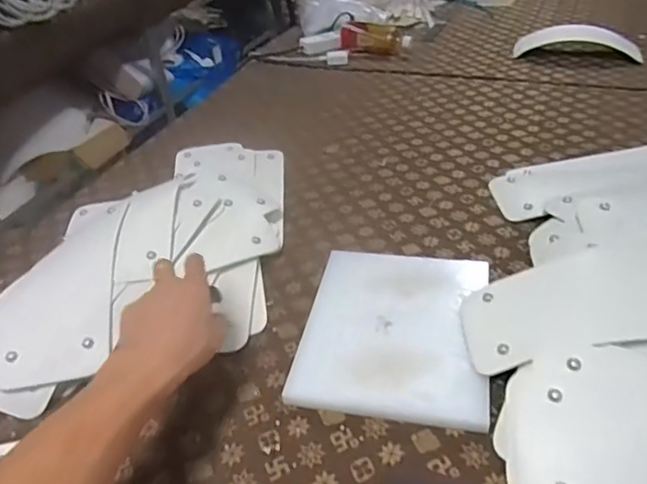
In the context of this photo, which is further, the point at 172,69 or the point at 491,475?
the point at 172,69

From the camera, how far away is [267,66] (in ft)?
4.294

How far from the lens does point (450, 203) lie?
813 millimetres

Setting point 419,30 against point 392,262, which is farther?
point 419,30

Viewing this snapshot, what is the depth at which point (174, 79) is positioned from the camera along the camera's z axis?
2.581 metres

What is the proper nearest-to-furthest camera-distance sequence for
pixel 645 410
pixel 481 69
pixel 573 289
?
1. pixel 645 410
2. pixel 573 289
3. pixel 481 69

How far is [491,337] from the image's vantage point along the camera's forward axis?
56.7cm

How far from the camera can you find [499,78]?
1.179 meters

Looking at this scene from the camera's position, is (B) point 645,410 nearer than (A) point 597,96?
Yes

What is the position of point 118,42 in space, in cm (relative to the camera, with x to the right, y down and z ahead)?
(-86.6, -84.1, 233.5)

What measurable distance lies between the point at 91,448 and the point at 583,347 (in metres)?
0.423

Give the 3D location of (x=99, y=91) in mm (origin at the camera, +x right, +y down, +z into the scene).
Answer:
(-961, -645, 2374)

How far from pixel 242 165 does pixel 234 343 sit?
38.7 centimetres

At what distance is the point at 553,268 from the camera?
2.019 ft

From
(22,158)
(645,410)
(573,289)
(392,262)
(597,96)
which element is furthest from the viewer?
(22,158)

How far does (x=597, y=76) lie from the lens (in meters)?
1.134

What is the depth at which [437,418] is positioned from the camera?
530 mm

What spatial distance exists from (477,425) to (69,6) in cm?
198.7

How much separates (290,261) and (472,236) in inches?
9.81

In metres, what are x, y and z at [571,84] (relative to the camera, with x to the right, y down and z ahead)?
(0.496, -0.316, 1.109)

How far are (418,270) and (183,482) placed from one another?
1.157ft

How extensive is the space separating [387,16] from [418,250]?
984 mm

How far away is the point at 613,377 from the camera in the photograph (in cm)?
48.7
